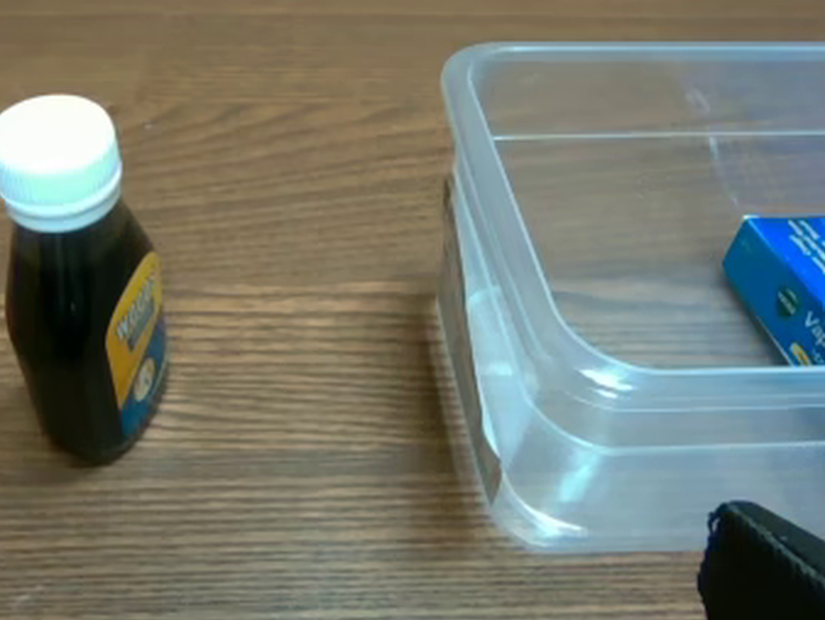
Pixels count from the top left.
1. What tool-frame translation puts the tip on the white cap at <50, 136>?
Left by 6.2 cm; up by 1.5 cm; forward by 10.6 cm.
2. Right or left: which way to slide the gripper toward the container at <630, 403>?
Right.
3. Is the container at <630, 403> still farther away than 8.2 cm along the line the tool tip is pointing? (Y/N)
N.
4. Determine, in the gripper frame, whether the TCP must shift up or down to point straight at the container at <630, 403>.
Down.
